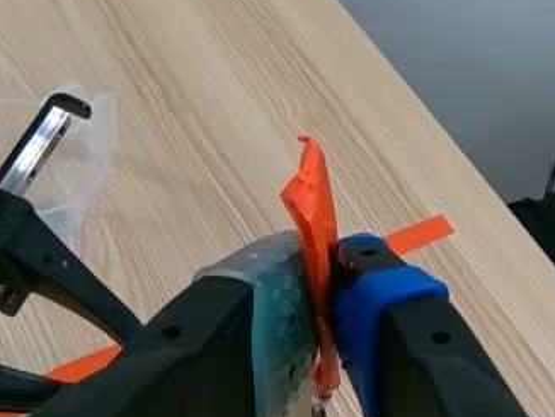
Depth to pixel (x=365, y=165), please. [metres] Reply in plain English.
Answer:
0.56 m.
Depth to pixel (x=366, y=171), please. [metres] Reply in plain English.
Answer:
0.56 m.
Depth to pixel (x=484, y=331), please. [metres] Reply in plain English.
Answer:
0.48 m.
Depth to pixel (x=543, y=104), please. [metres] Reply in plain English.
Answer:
1.01 m.
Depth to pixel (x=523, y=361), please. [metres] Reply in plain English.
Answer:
0.47 m.
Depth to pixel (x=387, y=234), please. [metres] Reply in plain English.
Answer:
0.52 m.
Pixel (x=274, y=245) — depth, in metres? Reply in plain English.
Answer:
Depth: 0.12 m.
